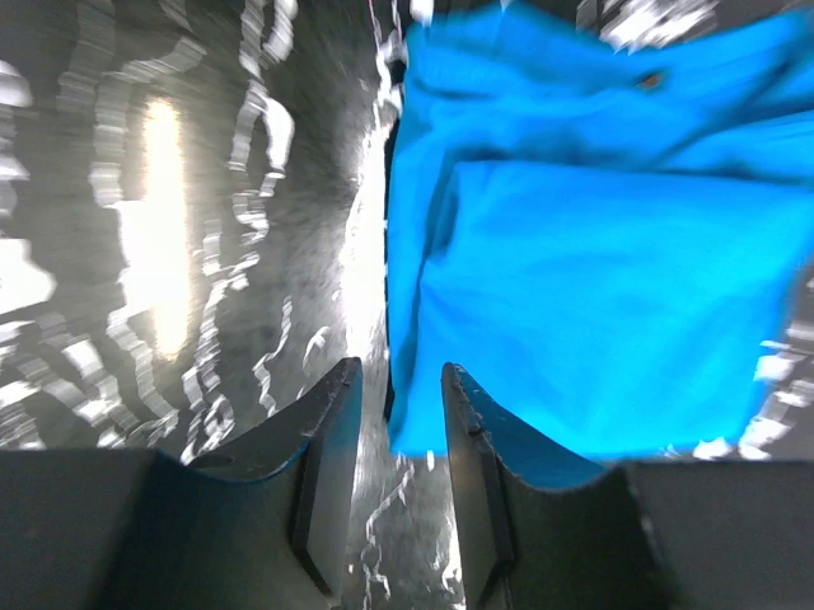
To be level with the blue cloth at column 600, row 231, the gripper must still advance 8 centimetres.
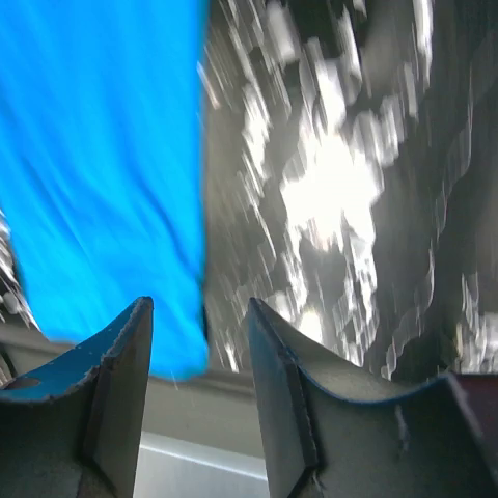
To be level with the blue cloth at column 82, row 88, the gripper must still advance 20 centimetres.
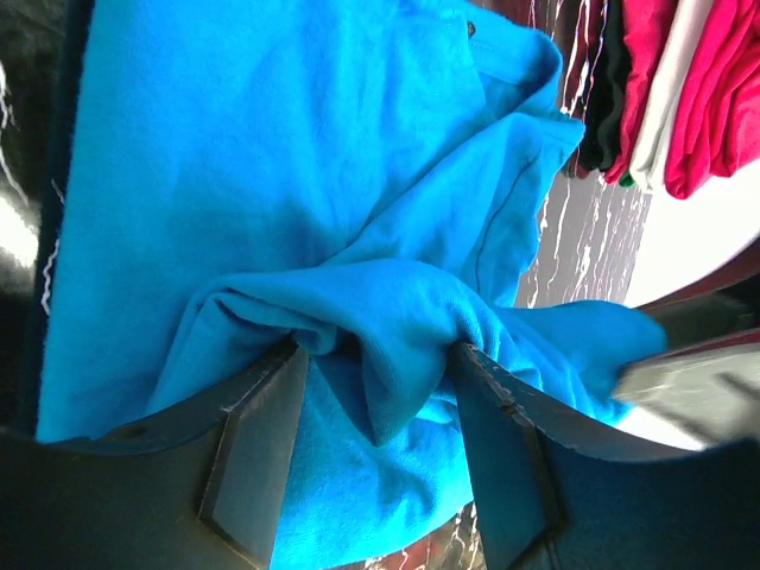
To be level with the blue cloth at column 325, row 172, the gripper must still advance 4 centimetres.
